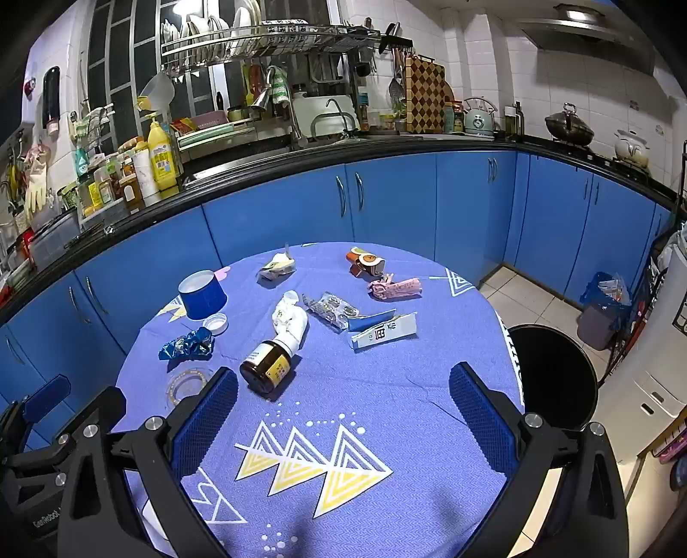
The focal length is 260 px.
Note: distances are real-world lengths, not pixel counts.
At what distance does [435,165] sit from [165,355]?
0.91 metres

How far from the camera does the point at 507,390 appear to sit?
228 millimetres

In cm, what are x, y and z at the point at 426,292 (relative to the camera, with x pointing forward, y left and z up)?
(38.7, -12.5, -0.1)

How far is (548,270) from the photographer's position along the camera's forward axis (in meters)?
1.15

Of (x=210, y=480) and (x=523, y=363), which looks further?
(x=523, y=363)

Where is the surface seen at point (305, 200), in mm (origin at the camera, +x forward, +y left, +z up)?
(625, 96, 228)

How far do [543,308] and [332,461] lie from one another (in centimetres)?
140.6

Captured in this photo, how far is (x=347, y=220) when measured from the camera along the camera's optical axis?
0.72 metres

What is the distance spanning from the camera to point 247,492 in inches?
6.87

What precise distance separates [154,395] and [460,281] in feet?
1.59

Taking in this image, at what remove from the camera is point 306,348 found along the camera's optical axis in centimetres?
32.1

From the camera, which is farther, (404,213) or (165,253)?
(404,213)

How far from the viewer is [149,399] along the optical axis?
0.26m

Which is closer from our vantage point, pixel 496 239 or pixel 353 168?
pixel 353 168

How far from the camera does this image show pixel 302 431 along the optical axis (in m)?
0.23

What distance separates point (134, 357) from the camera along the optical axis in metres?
0.32

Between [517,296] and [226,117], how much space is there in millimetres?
1619

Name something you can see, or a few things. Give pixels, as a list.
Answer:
- brown glass jar (267,370)
